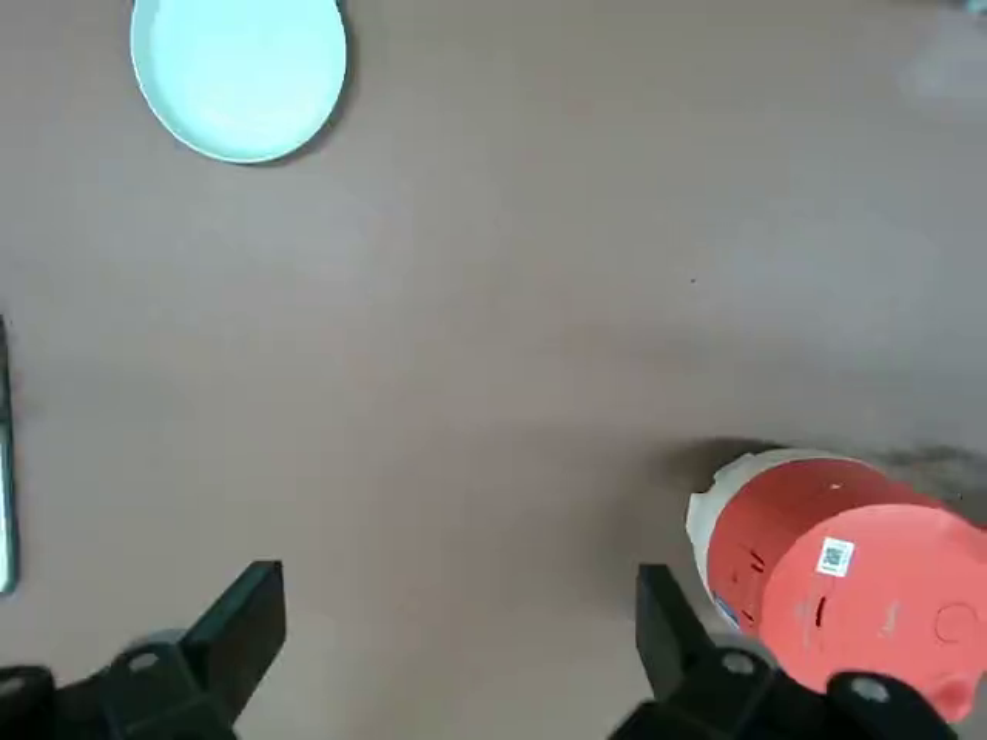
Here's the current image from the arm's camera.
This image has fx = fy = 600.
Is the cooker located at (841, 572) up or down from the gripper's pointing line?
down
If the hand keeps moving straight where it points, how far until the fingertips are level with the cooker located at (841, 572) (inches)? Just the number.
9.9
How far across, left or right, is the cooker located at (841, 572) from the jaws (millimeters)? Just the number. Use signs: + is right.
246
